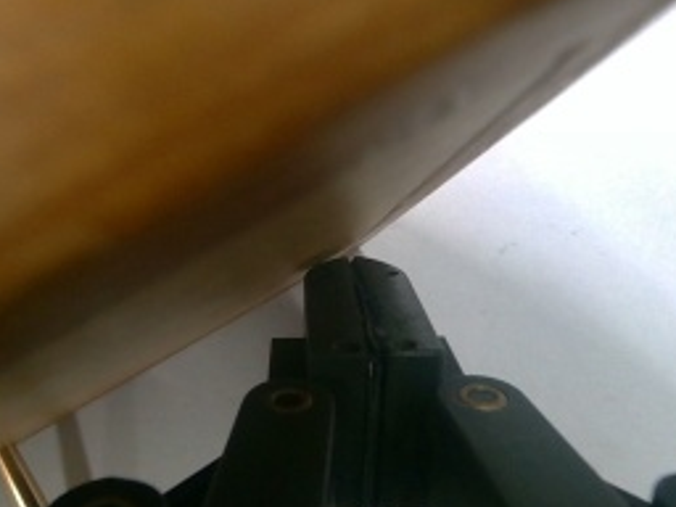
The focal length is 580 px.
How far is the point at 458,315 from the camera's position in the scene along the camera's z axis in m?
0.129

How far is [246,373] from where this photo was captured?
12.7cm

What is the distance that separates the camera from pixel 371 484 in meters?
0.077

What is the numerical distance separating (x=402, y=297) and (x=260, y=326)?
0.047 metres

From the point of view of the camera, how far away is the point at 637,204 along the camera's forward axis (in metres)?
0.136

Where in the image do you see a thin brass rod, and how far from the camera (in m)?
[14, 473], 0.121 m

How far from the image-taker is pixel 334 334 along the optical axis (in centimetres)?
7.8

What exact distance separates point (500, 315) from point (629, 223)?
0.123 feet

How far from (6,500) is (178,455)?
3.9 centimetres

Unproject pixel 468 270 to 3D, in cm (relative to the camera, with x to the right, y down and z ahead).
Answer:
(3.0, 0.4, 13.4)

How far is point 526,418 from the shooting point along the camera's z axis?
0.217 feet

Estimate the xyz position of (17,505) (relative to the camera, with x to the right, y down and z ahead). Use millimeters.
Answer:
(-69, 55, 119)

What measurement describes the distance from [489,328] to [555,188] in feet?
0.129

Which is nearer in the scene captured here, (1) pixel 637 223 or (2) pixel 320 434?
(2) pixel 320 434

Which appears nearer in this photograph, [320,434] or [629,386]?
[320,434]

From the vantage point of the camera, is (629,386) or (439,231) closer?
(629,386)

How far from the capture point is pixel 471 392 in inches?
2.80

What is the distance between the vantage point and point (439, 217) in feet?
0.460
